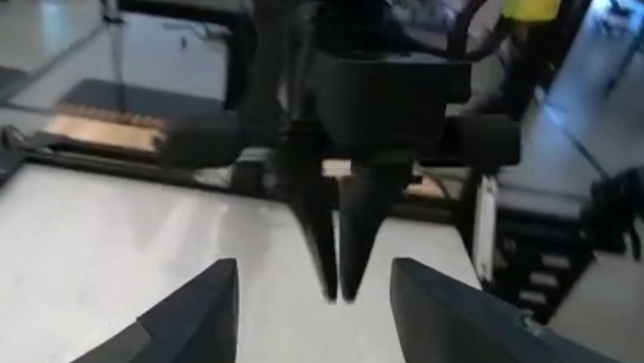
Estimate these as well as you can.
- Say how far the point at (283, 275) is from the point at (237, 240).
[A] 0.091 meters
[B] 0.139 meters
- [A] 0.091 meters
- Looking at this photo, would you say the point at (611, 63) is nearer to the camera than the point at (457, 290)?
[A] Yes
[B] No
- [B] No
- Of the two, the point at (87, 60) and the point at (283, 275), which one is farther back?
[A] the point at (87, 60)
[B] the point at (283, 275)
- [A] the point at (87, 60)
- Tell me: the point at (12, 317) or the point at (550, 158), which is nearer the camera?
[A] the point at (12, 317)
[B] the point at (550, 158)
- [A] the point at (12, 317)
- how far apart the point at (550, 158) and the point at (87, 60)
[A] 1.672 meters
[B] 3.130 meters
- [B] 3.130 meters
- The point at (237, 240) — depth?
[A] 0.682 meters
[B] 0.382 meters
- [A] 0.682 meters
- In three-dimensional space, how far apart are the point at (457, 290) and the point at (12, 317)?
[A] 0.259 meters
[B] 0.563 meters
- [B] 0.563 meters
